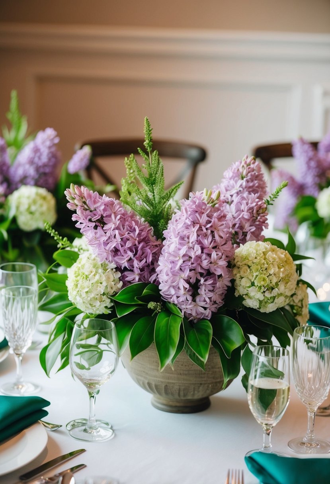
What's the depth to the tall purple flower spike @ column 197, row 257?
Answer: 1.34 meters
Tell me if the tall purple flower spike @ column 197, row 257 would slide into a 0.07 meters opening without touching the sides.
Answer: no
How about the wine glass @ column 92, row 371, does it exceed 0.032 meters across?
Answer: yes
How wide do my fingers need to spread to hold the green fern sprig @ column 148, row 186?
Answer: 0.10 meters
